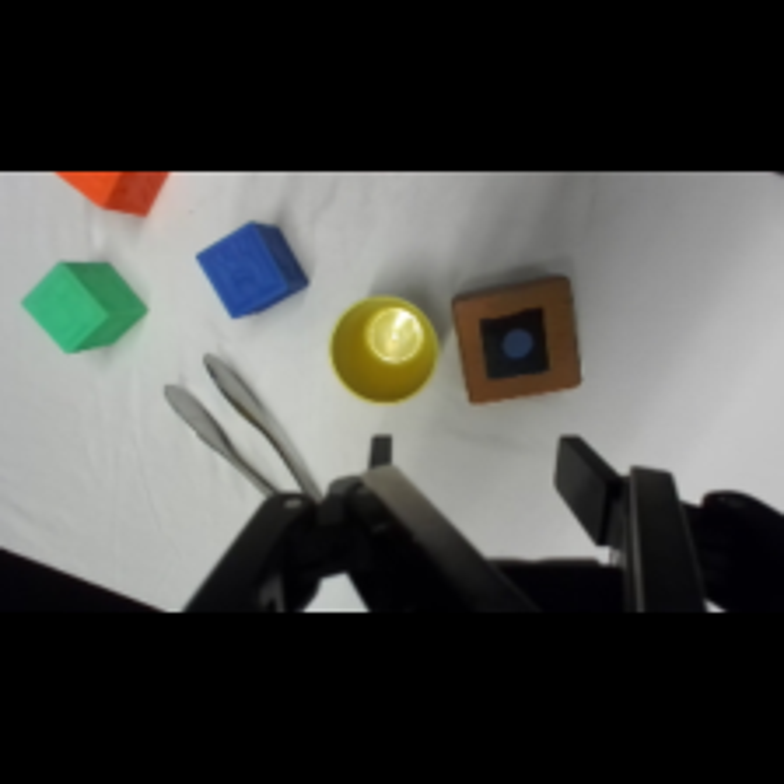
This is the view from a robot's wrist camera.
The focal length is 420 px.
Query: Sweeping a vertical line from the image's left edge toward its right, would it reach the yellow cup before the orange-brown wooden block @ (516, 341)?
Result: yes
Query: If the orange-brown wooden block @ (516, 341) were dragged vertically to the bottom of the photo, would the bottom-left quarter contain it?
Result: no
